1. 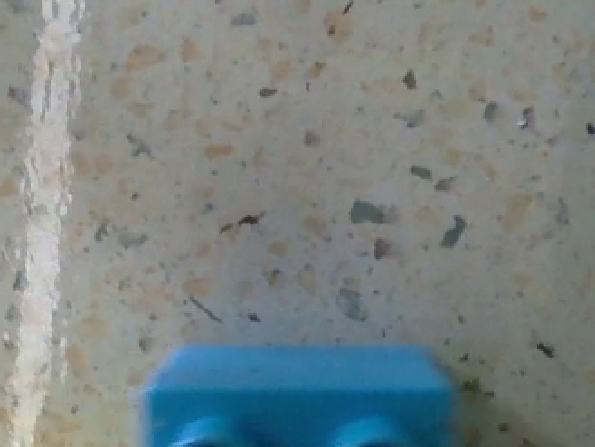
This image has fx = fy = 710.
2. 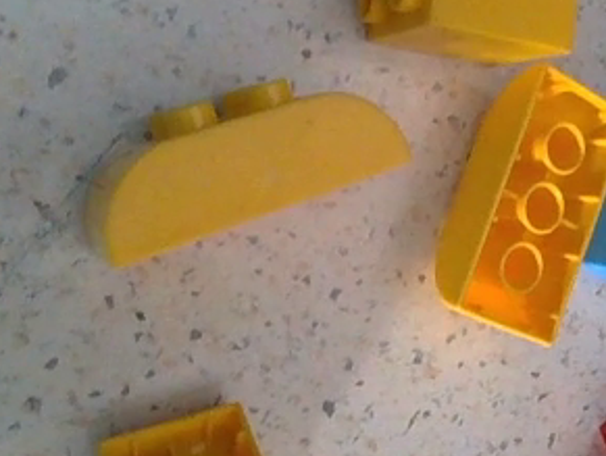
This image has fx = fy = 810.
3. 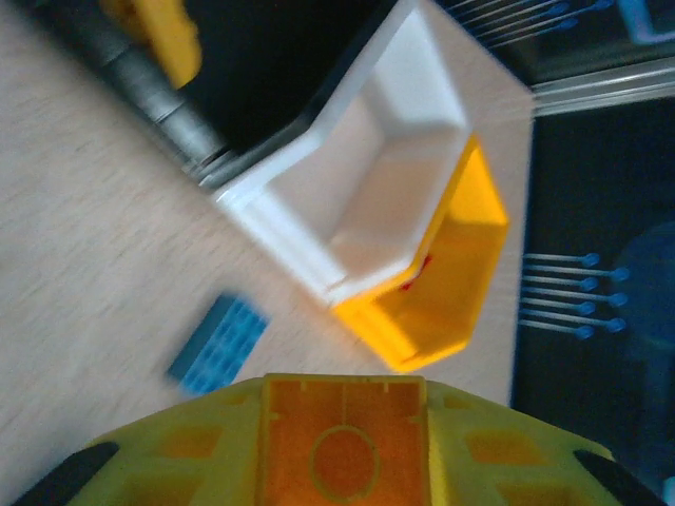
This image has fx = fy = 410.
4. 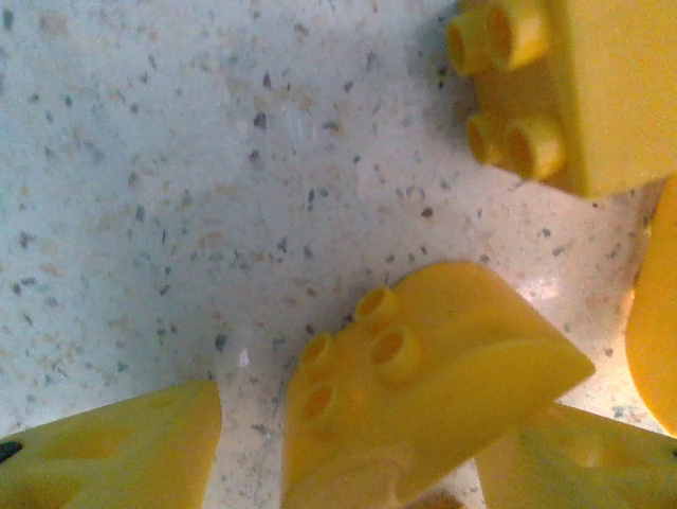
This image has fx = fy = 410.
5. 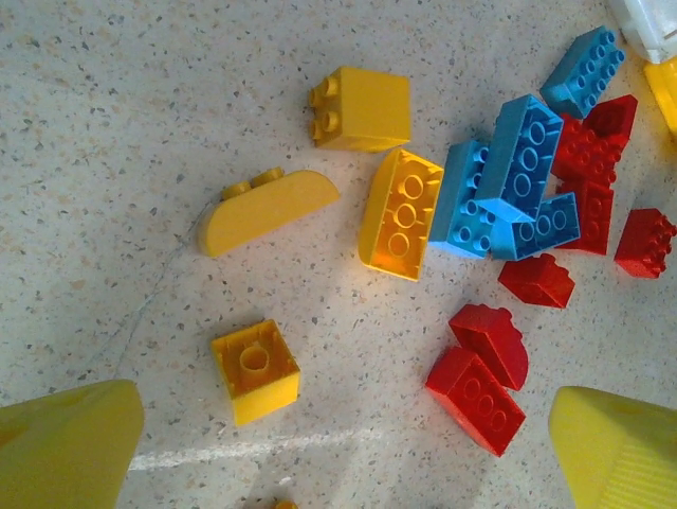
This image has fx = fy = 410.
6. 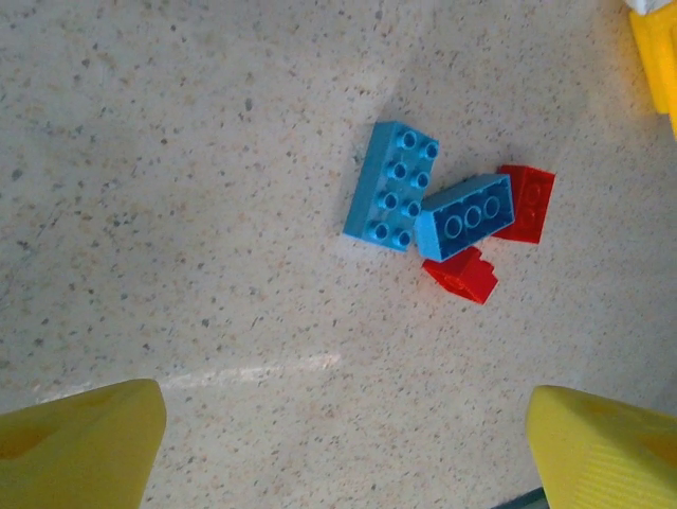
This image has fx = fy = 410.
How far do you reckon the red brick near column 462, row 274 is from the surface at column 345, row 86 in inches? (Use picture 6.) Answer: 4.8 inches.
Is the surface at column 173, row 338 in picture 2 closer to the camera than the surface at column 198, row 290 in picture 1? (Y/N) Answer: N.
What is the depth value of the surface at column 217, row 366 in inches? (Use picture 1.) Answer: 3.1 inches.
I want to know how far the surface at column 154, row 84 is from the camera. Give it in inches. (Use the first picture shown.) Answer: 3.5 inches.
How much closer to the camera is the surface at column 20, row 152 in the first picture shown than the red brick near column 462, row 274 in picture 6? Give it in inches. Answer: 5.8 inches.
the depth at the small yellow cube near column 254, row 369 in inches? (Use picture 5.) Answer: 7.4 inches.
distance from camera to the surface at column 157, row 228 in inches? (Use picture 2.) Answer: 6.0 inches.
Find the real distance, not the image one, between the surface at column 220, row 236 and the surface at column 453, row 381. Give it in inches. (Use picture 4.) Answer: 2.1 inches.
